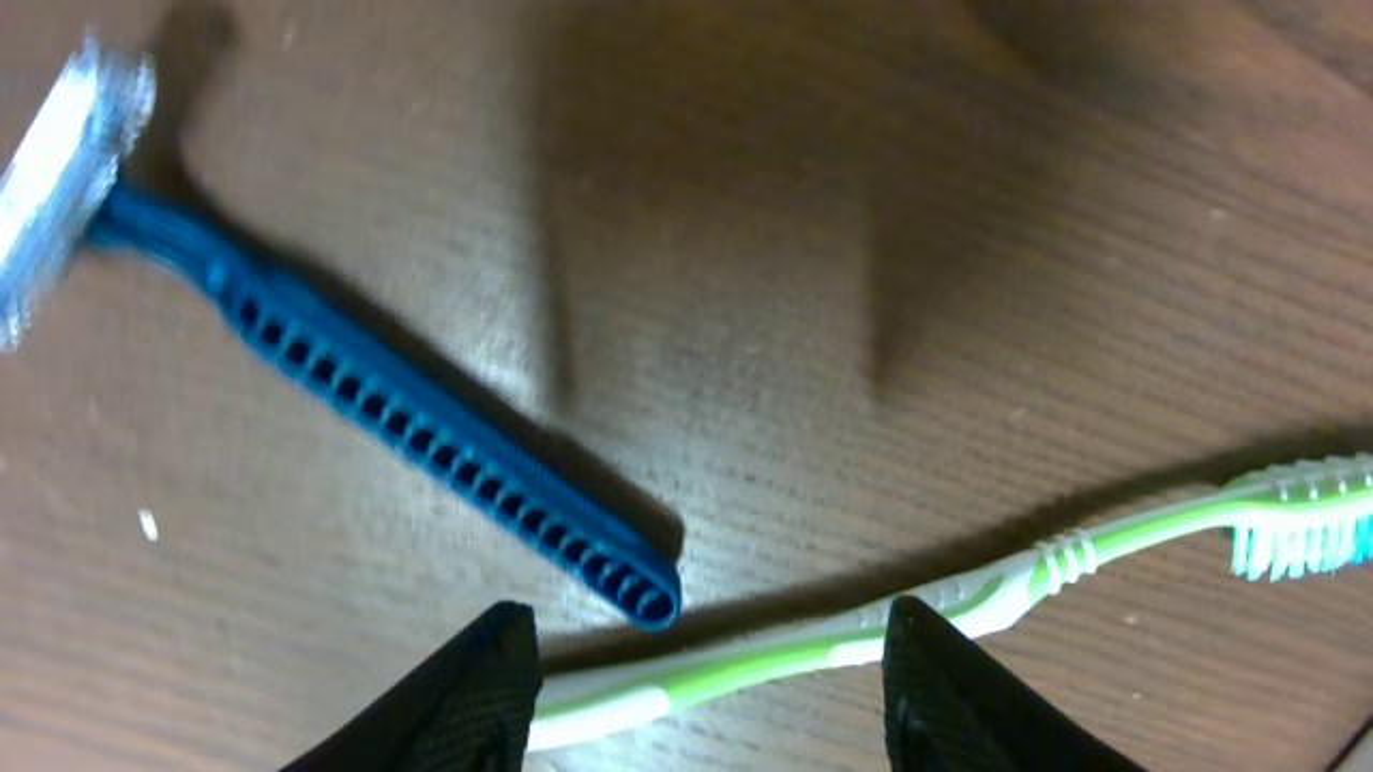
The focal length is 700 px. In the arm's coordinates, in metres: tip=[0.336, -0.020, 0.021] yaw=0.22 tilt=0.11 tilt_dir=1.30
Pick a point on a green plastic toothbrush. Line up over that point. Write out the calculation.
Green plastic toothbrush: pixel (1294, 507)
Where the gripper would land: (676, 506)
Error right in the picture: about 0.107 m
Error up in the picture: about 0.005 m
Picture right, in the arm's axes = (cos(yaw), sin(yaw)) = (cos(0.22), sin(0.22)) = (0.976, 0.218)
Picture up, in the arm's axes = (-sin(yaw), cos(yaw)) = (-0.218, 0.976)
Move = error right * picture right + error up * picture up = 0.107 * (0.976, 0.218) + 0.005 * (-0.218, 0.976) = (0.103, 0.028) m
Goal = tip + move = (0.336, -0.020) + (0.103, 0.028) = (0.439, 0.008) m
Length of the move = sqrt(0.103^2 + 0.028^2) = 0.107 m
Lined up before the move (within 0.02 m)? 0.107 >= 0.02, so no
